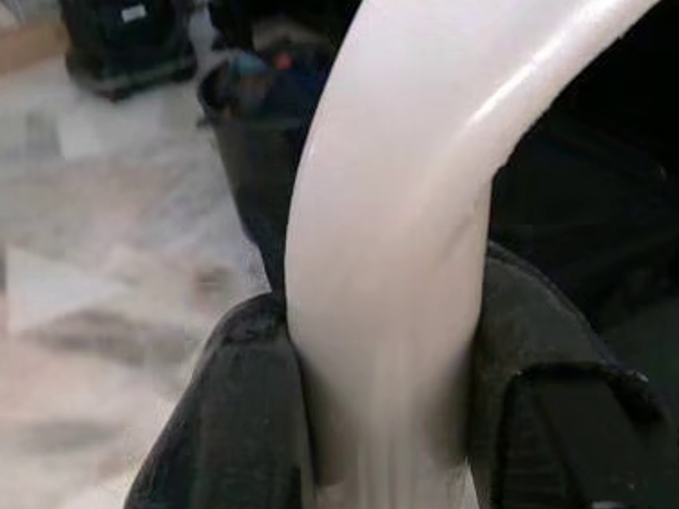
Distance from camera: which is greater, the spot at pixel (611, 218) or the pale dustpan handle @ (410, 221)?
The spot at pixel (611, 218).

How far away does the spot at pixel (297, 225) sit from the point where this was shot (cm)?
I'd say 7.0 cm.

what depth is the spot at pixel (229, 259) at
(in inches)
Around 47.1 in.

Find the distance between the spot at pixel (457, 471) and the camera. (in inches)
I'd estimate 3.4 in.

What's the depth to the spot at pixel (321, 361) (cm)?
7.3 cm from the camera.

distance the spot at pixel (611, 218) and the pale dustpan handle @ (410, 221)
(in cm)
Best guess: 86.6 cm.

